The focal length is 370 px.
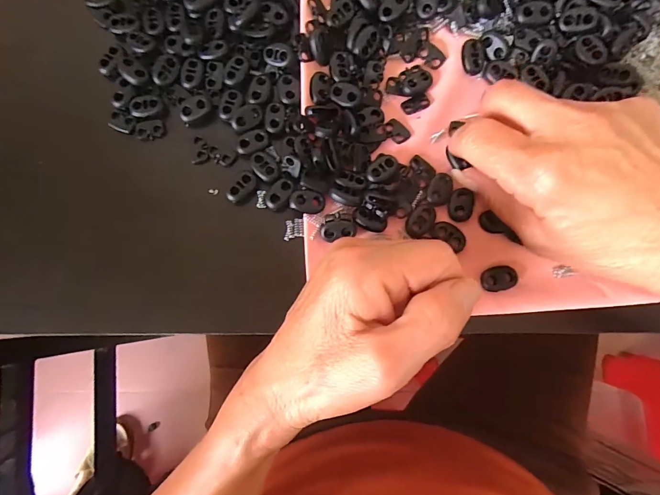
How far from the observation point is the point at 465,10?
0.241 meters

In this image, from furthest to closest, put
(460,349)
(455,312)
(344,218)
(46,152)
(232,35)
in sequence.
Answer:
(460,349) > (46,152) > (232,35) > (344,218) > (455,312)

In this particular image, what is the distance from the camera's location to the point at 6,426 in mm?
422

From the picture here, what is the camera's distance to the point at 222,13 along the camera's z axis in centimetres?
24.2

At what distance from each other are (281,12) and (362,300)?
0.201 m

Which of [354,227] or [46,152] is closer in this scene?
[354,227]

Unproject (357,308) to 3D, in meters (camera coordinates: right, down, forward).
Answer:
(0.011, 0.025, 0.151)

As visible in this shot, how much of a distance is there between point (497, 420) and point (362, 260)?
39.3cm

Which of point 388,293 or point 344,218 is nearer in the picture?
point 388,293

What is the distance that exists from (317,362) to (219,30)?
8.73 inches

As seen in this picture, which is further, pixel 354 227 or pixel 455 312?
pixel 354 227

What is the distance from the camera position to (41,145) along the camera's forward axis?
34.7 cm

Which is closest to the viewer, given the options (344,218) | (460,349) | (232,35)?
(344,218)

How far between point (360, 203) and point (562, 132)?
0.107 meters

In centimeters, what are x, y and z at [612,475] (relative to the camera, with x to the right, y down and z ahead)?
(46.2, 37.3, 60.2)

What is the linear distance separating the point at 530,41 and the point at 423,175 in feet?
0.371

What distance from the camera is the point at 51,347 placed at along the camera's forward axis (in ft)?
1.599

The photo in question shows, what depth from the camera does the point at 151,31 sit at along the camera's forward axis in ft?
0.807

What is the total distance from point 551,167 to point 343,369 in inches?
4.71

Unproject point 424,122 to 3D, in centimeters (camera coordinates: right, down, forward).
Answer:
(6.2, -8.1, 23.9)

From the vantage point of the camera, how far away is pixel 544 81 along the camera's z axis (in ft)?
0.761

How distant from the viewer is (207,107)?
236 mm

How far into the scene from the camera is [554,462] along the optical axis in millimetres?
398
